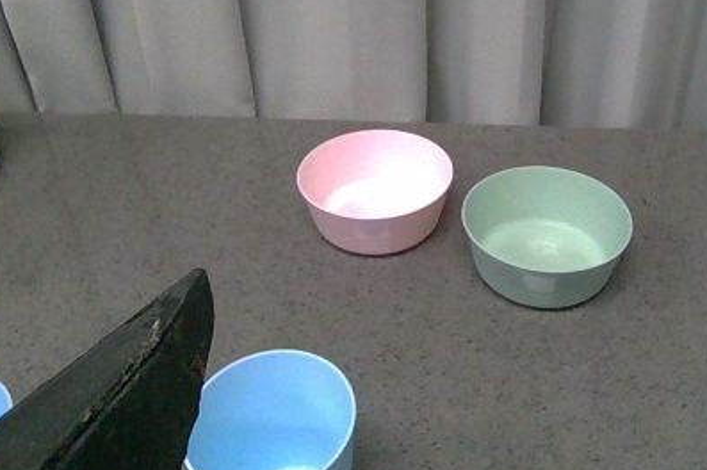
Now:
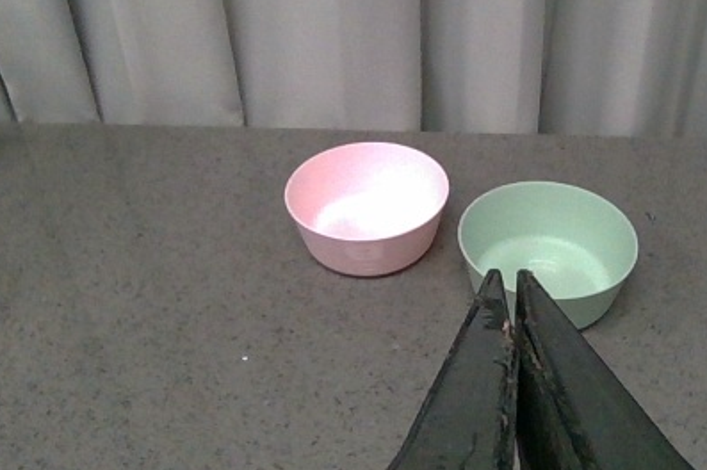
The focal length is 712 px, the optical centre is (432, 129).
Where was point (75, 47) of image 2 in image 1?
[95, 39]
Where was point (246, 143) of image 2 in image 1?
[258, 132]
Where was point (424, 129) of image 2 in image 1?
[429, 119]
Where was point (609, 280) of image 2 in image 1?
[604, 257]
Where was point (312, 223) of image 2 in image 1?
[323, 204]
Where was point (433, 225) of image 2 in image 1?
[438, 206]
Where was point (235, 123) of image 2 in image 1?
[248, 114]
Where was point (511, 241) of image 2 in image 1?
[512, 223]
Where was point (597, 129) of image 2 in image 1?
[596, 120]
